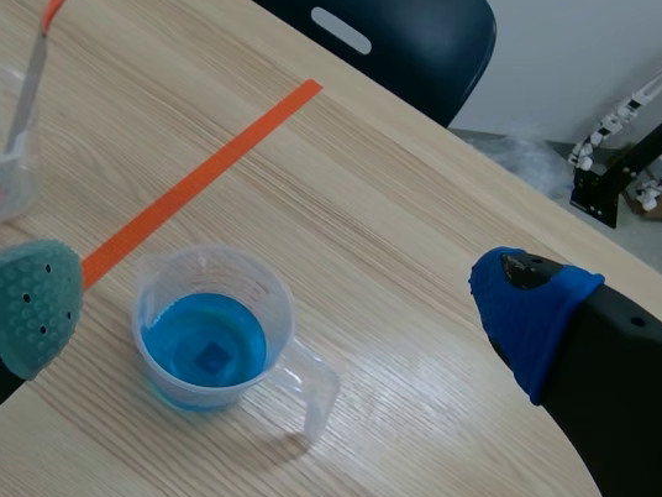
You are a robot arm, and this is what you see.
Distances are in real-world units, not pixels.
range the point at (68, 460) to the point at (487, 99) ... 1.559 m.
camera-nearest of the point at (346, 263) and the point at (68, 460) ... The point at (68, 460).
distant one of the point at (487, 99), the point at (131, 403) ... The point at (487, 99).
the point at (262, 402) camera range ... 0.348 m.
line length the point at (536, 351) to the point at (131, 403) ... 0.296 m.
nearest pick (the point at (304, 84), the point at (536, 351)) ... The point at (536, 351).
